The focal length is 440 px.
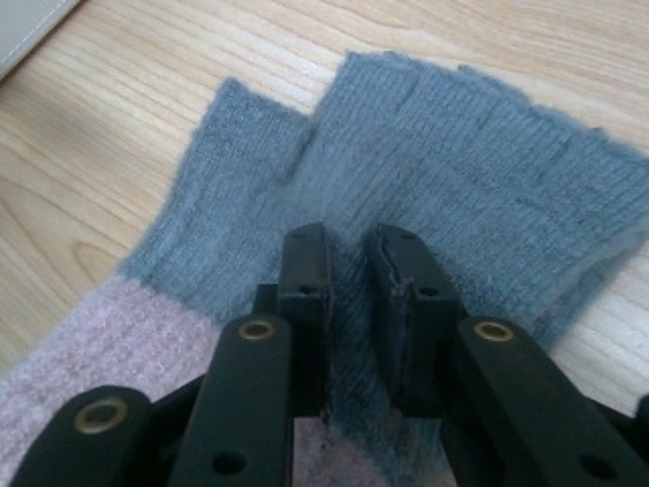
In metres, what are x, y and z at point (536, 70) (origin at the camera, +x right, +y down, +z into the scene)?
(0.070, -0.057, 0.148)

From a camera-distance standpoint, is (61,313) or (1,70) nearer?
(61,313)

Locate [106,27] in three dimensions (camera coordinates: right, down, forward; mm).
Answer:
(-90, -89, 177)

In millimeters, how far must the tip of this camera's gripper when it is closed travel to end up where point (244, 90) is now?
56

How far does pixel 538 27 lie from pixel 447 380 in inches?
5.41

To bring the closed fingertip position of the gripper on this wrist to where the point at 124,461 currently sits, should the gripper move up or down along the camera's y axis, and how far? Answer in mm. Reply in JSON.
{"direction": "down", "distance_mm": 17}

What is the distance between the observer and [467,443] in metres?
0.07

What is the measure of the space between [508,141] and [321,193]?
4.7cm

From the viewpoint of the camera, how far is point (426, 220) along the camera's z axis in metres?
0.10

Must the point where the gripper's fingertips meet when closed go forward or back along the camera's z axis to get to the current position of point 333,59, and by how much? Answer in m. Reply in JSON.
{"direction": "forward", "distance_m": 0.046}

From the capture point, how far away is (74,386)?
8.7 cm

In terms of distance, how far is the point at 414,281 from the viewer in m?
0.08

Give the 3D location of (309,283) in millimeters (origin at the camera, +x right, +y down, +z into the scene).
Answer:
(-3, 7, 76)

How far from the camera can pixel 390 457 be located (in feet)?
0.29

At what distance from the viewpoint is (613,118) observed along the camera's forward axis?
0.457 feet

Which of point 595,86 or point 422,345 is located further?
point 595,86

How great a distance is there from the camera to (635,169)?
0.333 ft

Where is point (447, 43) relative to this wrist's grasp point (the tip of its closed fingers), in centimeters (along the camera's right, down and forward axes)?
(3.9, -7.7, 4.3)

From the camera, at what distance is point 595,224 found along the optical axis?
9.8 cm

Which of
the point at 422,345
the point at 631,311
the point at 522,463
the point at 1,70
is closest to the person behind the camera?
the point at 522,463

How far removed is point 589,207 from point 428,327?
0.05 meters

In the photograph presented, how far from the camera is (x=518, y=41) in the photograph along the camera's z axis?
0.15 metres

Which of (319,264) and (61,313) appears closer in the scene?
(319,264)

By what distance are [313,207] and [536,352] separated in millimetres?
55

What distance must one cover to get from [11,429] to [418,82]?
4.88 inches

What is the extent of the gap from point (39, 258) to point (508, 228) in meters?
0.14

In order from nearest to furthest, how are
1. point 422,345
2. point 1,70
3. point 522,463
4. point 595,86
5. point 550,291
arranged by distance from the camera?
point 522,463
point 422,345
point 550,291
point 595,86
point 1,70
